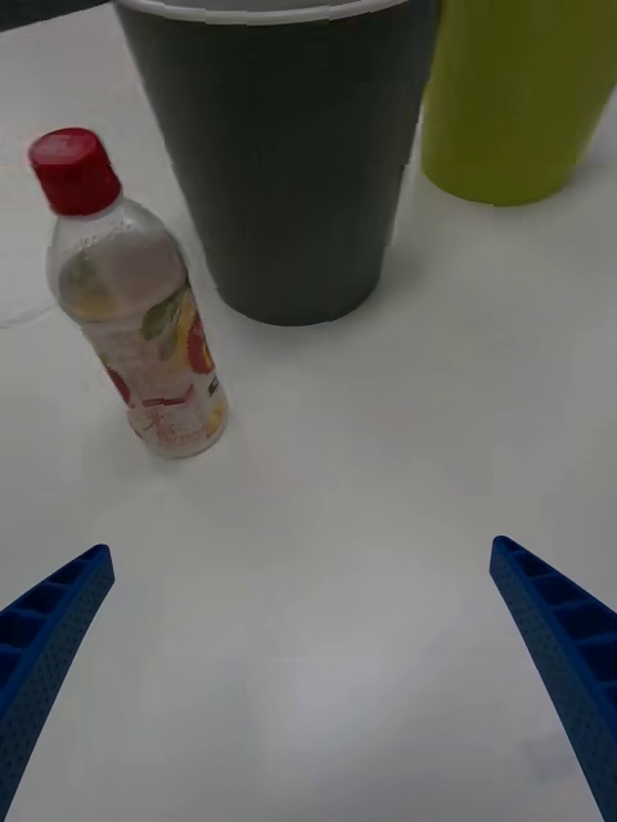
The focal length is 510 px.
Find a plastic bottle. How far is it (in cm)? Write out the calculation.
Position in the image: (118, 272)
Edge pixels: (75, 321), (181, 258)
Size in the image = sqrt((181 - 75)^2 + (321 - 258)^2) = 123 px
True size ≈ 6.1 cm
Distance = focal length * true size / size in the image = 510 * 6.1 / 123 = 25.3 cm
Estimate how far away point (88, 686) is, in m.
0.282
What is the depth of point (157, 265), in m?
0.241
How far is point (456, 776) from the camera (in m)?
0.253
